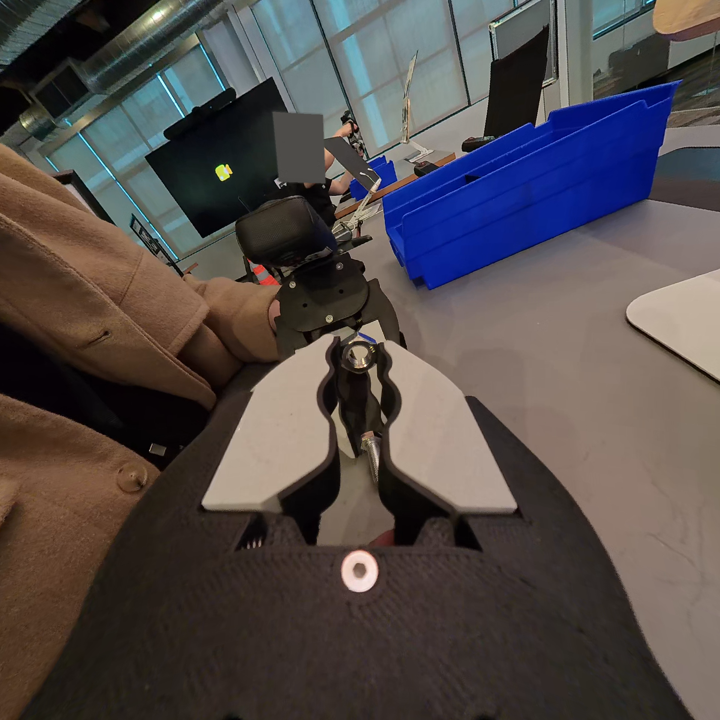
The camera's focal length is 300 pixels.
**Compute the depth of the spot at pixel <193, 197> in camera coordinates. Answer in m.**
About 3.65 metres

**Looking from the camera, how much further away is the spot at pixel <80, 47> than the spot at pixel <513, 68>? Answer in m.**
About 2.23 metres

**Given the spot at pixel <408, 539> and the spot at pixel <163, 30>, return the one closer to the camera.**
The spot at pixel <408, 539>

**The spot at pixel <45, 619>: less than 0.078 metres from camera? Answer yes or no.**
No

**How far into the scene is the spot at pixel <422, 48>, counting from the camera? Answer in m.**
About 3.87 metres

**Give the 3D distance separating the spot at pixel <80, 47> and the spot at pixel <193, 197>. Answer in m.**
About 1.77 metres

